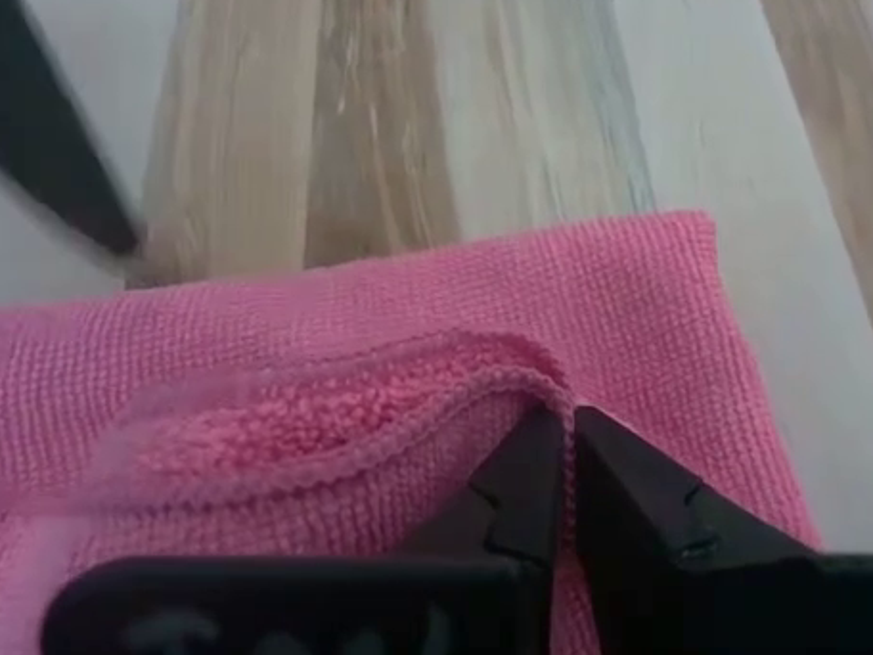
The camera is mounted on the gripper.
What lateral correction lines the TCP up with the pink cloth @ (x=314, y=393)? A rough figure will do.
Answer:
Roughly 2 in left for the pink cloth.
